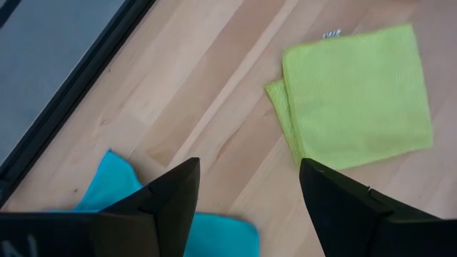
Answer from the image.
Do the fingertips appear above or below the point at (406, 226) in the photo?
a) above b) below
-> a
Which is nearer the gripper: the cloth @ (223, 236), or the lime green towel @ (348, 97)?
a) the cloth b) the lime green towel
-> a
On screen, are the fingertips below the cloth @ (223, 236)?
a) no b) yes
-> a
